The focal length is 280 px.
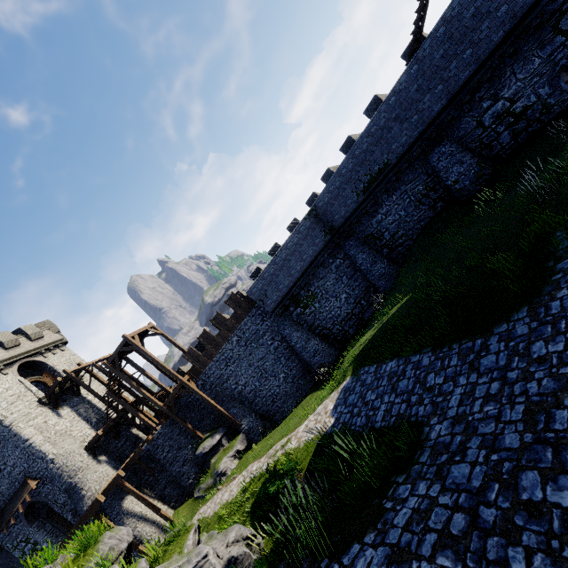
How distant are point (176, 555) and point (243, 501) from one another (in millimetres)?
4529

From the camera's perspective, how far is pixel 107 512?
845 inches

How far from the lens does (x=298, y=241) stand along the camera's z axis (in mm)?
21969

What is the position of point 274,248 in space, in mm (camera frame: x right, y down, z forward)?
(-870, -3271, 26500)

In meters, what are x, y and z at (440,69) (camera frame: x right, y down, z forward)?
(7.20, -9.85, 13.05)

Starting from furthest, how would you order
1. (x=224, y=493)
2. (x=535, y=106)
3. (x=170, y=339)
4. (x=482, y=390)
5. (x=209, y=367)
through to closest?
(x=170, y=339)
(x=209, y=367)
(x=224, y=493)
(x=535, y=106)
(x=482, y=390)

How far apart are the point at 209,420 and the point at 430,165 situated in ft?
81.6

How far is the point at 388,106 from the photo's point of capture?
14.9 metres

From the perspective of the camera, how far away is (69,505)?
2245cm

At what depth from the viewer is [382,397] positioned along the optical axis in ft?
30.4

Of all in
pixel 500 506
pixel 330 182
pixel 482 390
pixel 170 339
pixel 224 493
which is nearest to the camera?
pixel 500 506

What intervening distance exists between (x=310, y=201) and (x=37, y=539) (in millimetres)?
35753

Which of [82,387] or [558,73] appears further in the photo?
[82,387]

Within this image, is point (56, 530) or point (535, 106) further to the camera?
point (56, 530)

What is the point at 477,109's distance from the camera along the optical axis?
13680mm

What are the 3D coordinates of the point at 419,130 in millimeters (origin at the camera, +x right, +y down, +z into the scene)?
(7126, -8061, 14953)

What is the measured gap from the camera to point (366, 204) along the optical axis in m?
19.2

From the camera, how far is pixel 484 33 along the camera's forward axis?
11711mm

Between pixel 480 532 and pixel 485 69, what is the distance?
16.5 metres

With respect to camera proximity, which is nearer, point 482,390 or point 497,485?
point 497,485

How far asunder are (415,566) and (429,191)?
17561 millimetres

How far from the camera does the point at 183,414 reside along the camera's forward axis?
2439 cm

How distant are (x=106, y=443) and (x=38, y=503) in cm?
634
